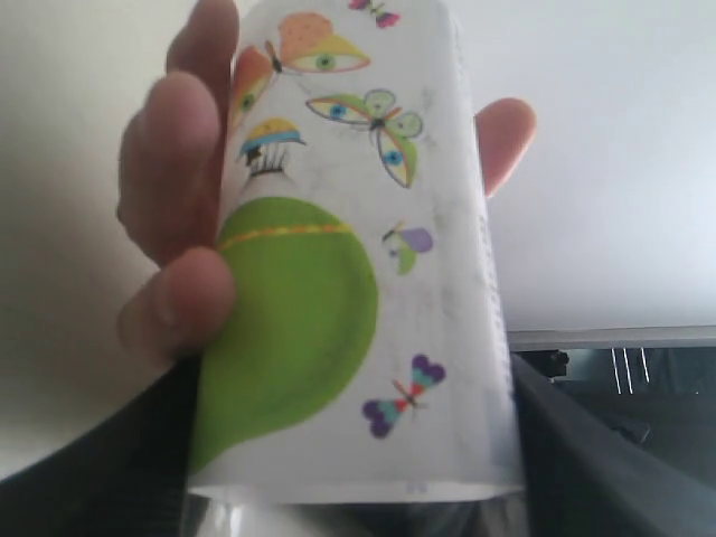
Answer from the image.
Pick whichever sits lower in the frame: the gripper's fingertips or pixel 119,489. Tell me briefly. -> In the frame, pixel 119,489 appears lower than the gripper's fingertips.
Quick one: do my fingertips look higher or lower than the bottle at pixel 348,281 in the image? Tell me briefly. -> In the image, the fingertips appear lower than the bottle at pixel 348,281.
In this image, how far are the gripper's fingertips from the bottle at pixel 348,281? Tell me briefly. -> From the end effector fingertips to the bottle at pixel 348,281 it is 41 mm.
